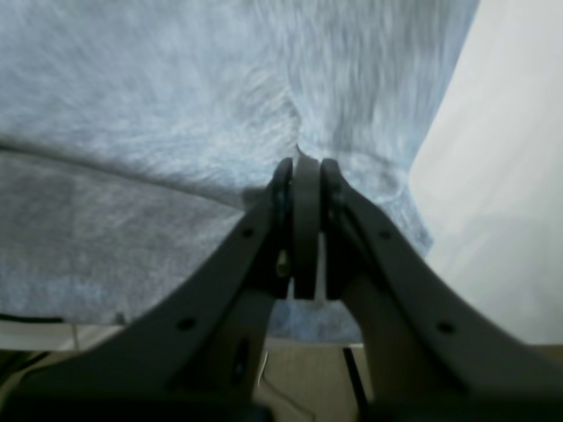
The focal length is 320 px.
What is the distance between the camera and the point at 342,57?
14.4 centimetres

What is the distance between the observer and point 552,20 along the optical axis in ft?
0.486

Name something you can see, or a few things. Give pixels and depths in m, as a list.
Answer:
- T-shirt (115, 118): 0.150 m

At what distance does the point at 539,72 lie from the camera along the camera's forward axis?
154mm

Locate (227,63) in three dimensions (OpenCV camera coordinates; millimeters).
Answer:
(-24, -67, 148)

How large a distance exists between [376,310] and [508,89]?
155 mm

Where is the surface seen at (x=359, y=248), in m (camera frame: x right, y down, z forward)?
(0.019, 0.009, 0.077)

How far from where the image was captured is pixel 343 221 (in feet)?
0.283

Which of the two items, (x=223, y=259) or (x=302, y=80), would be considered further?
(x=302, y=80)

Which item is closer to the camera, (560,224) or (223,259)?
(223,259)

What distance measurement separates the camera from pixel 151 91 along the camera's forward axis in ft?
0.490

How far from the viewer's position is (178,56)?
0.146 meters

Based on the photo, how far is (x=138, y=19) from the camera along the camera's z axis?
5.56 inches

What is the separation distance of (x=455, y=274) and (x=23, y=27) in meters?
0.238

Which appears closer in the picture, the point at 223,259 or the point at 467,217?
the point at 223,259

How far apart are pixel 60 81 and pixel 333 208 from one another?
0.440ft

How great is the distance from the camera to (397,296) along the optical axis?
2.34 inches

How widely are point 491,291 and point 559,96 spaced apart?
117mm
